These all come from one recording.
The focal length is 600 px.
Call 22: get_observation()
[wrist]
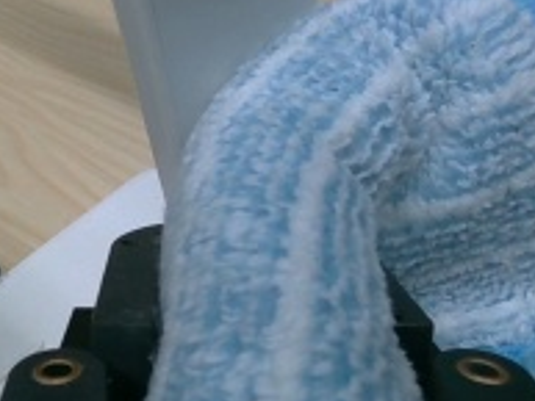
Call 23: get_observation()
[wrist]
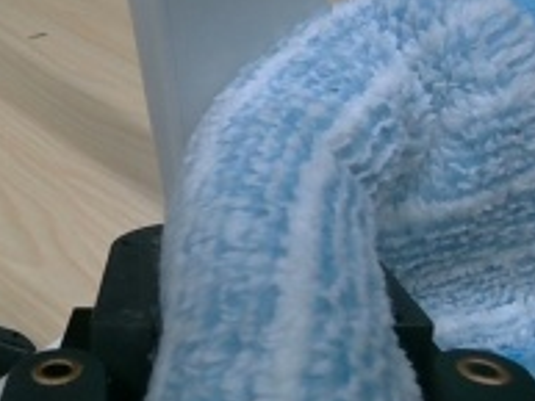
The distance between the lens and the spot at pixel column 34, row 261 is 31.9 cm.
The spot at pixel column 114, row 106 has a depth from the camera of 41.2 cm.
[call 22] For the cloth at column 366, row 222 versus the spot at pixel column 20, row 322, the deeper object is the spot at pixel column 20, row 322.
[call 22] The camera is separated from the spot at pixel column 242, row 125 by 8.9 cm.
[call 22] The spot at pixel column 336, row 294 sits 7.3 cm from the camera.
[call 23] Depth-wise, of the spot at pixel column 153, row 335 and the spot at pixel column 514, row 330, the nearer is the spot at pixel column 153, row 335.
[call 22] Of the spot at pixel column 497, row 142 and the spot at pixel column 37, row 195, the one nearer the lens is the spot at pixel column 497, row 142.
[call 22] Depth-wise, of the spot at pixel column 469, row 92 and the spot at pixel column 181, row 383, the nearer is the spot at pixel column 181, row 383.
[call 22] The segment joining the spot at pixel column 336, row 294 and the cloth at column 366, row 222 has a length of 1.9 cm.
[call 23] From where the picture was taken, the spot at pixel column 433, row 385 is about 7.4 cm away.
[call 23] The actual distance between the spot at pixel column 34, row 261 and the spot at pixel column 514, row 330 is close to 25.9 cm.
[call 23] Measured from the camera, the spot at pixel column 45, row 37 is 47.0 cm away.
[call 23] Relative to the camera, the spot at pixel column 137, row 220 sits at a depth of 34.2 cm.
